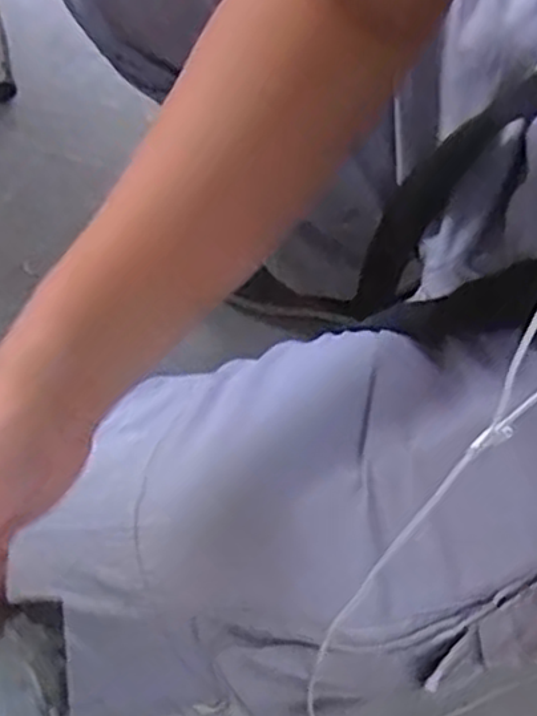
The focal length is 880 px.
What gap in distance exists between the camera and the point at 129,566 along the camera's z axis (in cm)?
44.3

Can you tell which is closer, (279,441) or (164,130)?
(164,130)

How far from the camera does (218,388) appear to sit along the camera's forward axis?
501 millimetres

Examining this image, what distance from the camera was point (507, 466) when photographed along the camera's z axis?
41.9cm

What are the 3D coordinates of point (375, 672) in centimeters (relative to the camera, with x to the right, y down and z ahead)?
(5.0, 14.9, 41.4)

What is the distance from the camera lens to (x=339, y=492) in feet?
1.38

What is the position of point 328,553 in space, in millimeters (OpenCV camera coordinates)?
(29, 93, 420)

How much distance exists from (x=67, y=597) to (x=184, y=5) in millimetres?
346

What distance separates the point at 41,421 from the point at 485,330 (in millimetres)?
227

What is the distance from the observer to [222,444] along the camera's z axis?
1.500ft

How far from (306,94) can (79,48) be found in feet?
2.30

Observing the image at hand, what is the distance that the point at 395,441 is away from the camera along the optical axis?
42.8 centimetres

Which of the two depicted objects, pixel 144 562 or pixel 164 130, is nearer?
pixel 164 130

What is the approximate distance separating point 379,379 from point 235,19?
0.635 ft

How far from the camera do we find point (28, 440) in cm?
34.8

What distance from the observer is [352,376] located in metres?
0.48

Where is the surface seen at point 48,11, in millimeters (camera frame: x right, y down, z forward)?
(-257, -405, 1033)

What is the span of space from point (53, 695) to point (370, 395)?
0.21 metres

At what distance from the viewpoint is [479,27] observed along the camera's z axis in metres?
0.51

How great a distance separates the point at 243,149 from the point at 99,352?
0.350 ft
